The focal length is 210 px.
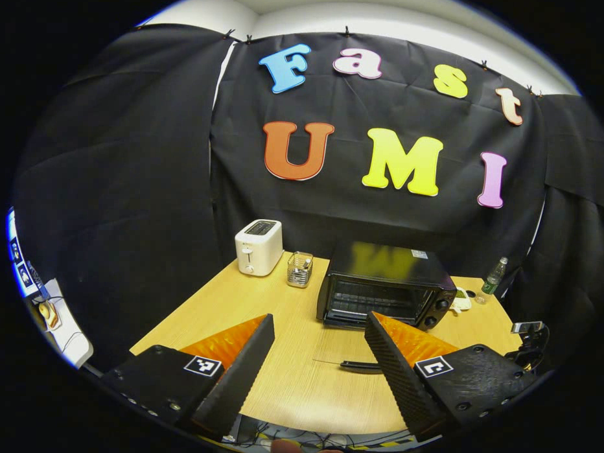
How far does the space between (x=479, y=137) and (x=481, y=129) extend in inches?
2.10

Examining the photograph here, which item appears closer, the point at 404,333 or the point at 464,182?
the point at 404,333

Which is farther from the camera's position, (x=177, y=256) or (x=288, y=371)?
(x=177, y=256)

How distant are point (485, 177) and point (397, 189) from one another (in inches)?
17.44

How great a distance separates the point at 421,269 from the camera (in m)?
0.446

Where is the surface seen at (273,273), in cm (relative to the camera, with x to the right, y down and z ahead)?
(-10.3, 18.7, 71.5)

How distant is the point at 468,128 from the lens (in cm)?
61.3

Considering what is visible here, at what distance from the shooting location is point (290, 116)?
0.801 m

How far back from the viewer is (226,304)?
1.760 feet

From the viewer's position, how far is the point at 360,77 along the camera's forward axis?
0.671 meters

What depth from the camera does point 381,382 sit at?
30.1 centimetres

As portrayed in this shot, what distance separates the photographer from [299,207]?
2.992ft

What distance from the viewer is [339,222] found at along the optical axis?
2.906 ft

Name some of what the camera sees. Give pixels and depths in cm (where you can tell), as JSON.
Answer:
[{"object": "oven", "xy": [389, 287]}, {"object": "white toaster", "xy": [259, 247], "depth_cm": 64.3}, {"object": "small wire holder", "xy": [301, 269]}]

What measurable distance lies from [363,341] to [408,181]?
72.4 centimetres

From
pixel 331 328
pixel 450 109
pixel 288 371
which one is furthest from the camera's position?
pixel 450 109

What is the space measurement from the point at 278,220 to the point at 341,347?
669 millimetres

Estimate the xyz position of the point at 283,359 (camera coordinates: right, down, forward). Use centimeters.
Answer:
(-5.2, 33.7, 37.5)
